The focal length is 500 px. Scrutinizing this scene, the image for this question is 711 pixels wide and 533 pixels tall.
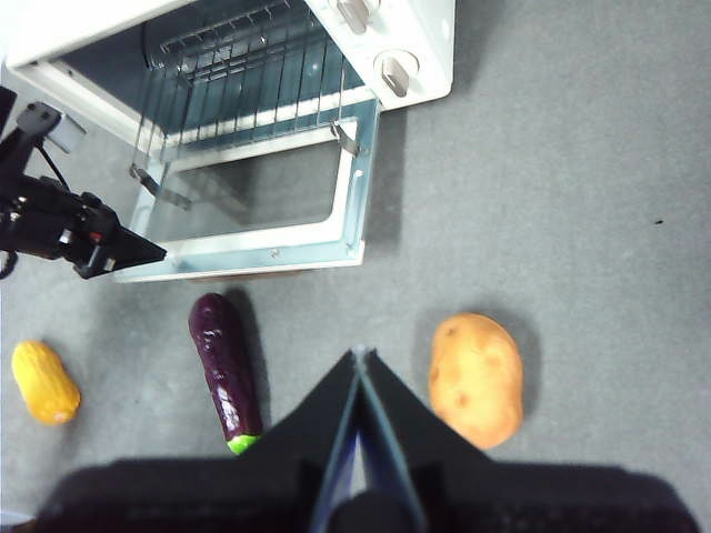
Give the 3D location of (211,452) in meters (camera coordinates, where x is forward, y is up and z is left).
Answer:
(0.469, -0.175, 0.142)

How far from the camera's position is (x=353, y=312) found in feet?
1.479

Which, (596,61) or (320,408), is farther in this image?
(596,61)

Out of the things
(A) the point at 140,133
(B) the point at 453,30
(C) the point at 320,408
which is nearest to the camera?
(C) the point at 320,408

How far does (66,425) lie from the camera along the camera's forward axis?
0.563 metres

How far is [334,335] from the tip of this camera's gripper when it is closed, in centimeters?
32.1

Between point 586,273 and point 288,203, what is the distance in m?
0.295

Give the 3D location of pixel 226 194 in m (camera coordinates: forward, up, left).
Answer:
(0.568, 0.080, 0.157)

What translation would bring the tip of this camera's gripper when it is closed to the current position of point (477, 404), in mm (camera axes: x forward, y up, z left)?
(194, -65, -74)

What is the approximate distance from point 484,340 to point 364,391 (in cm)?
24.7

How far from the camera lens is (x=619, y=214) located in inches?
14.82

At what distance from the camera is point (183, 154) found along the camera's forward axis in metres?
0.555

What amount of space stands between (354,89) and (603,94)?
208mm

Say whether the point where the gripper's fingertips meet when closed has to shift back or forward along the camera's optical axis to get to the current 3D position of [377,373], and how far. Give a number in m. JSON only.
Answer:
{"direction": "back", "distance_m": 0.021}

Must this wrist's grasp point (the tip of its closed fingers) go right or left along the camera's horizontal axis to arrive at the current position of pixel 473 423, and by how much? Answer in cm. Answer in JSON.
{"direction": "right", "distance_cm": 7.1}

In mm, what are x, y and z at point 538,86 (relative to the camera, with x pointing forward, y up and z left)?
(439, 156, -152)

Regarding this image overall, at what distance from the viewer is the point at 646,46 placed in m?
0.407

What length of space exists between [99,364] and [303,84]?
0.385 metres

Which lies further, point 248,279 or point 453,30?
point 248,279

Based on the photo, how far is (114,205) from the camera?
0.650m

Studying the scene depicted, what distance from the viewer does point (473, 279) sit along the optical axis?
0.411 m

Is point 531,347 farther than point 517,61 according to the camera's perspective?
No

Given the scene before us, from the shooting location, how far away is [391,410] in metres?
0.096

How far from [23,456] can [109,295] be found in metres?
0.206

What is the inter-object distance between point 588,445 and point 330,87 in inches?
14.30

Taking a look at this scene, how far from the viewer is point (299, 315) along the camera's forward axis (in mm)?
475

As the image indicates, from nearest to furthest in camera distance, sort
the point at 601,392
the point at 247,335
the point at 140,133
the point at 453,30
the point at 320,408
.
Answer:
the point at 320,408
the point at 601,392
the point at 453,30
the point at 247,335
the point at 140,133
